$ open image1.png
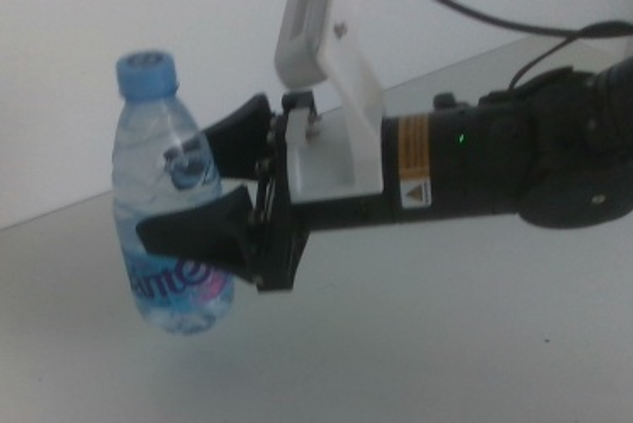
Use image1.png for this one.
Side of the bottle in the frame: left.
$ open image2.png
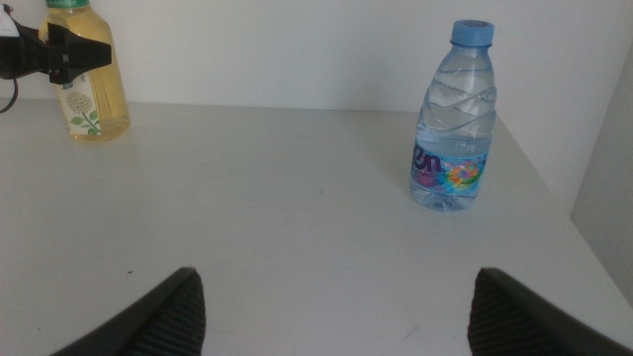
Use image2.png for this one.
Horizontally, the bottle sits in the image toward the right.
